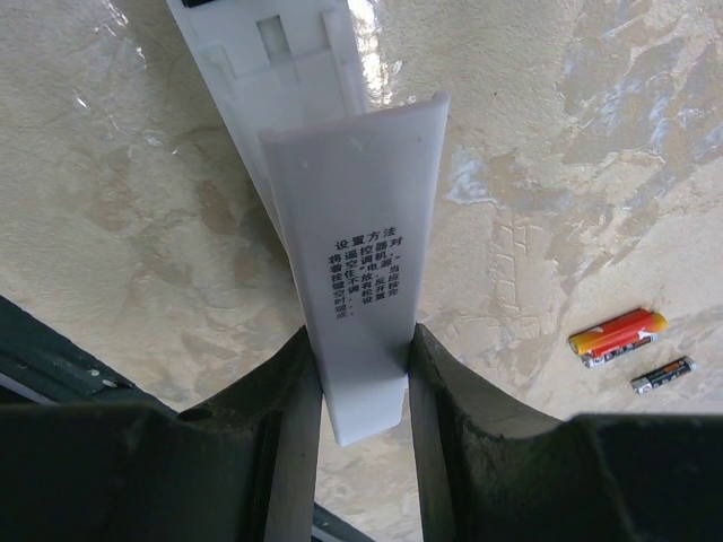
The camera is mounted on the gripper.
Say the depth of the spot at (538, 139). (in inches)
I'd say 5.5 inches.
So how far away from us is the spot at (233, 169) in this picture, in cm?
Roughly 11.8 centimeters from the viewpoint.
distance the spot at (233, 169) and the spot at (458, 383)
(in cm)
Straight line: 7.9 centimeters.
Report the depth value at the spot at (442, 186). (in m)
It's roughly 0.142 meters from the lens.
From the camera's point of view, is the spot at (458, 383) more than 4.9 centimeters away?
Yes
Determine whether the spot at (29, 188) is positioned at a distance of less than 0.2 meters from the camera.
Yes
